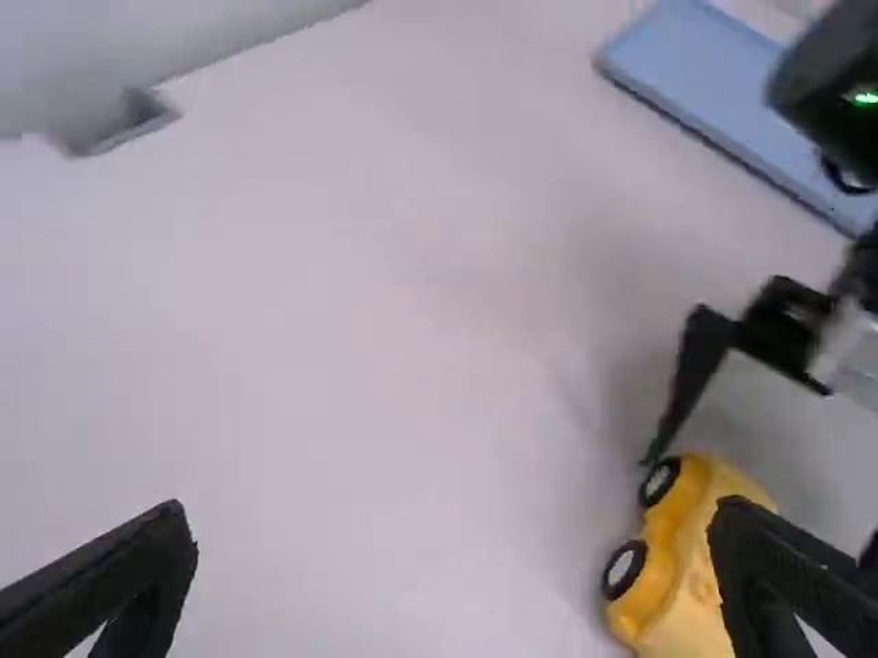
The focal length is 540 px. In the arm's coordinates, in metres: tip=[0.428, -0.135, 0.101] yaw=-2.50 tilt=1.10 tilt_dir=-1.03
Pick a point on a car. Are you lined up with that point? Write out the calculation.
Car: pixel (687, 547)
Where the gripper would land if it went straight down: (381, 632)
Error right in the image ≈ 0.118 m
Error up in the image ≈ 0.029 m
Image right, in the arm's axes = (cos(yaw), sin(yaw)) = (cos(-2.50), sin(-2.50)) = (-0.801, -0.598)
Image up, in the arm's axes = (-sin(yaw), cos(yaw)) = (0.598, -0.801)
Move = error right × image right + error up × image up = 0.118 × (-0.801, -0.598) + 0.029 × (0.598, -0.801) = (-0.077, -0.094) m
Goal = tip + move = (0.428, -0.135) + (-0.077, -0.094) = (0.351, -0.229) m
Distance to move = √((-0.077)² + (-0.094)²) = 0.122 m
Lined up (within 0.02 m)? 0.122 ≥ 0.02, so no
